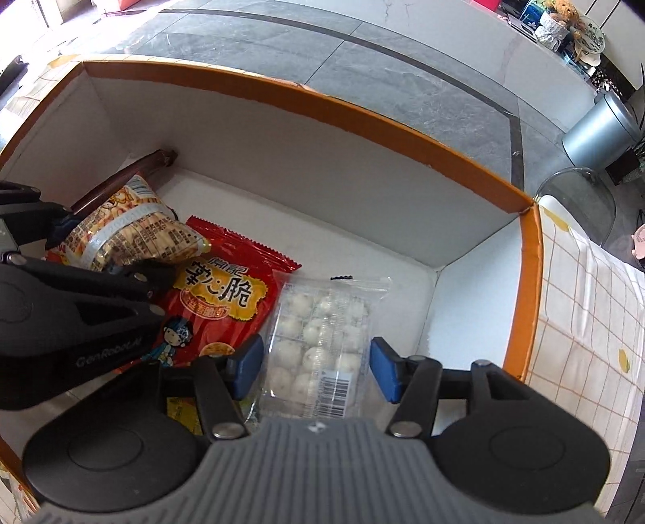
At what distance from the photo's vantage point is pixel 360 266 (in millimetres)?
214

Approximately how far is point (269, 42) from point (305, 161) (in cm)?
108.3

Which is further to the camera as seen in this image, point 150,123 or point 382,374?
point 150,123

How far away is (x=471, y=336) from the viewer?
14.0cm

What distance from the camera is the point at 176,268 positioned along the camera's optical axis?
16.7cm

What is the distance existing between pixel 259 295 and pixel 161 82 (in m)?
0.14

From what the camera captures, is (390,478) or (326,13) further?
(326,13)

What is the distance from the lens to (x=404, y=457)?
0.155ft

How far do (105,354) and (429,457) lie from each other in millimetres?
89

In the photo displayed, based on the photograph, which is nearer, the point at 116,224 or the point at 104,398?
the point at 104,398

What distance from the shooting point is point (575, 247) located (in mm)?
257

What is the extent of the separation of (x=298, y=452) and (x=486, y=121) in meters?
1.19

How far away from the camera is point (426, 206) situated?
0.505 ft

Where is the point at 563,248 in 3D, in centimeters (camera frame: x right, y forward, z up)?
(27.1, 25.2, 2.6)

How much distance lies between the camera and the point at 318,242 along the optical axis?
8.47 inches

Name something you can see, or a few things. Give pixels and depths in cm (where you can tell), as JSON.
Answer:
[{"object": "orange-rimmed white box", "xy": [363, 117], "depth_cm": 11.8}, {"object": "tablecloth", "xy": [584, 322]}, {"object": "red snack bag", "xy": [226, 298], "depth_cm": 17.0}]

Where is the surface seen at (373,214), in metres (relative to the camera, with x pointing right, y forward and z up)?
(0.034, 0.181, 0.035)

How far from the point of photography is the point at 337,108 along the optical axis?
0.387 ft
